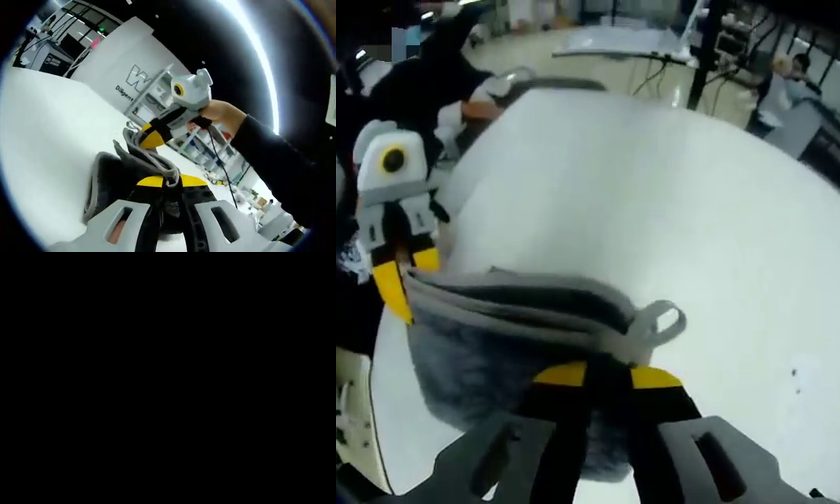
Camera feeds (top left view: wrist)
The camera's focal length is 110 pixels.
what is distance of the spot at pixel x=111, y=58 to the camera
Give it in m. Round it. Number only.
2.19

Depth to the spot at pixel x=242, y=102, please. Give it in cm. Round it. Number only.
297

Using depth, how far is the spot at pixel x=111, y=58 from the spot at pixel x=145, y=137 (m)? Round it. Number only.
3.00

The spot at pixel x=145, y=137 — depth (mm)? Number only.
241

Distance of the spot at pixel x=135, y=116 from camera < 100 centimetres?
no

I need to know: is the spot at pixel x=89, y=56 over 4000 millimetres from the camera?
no

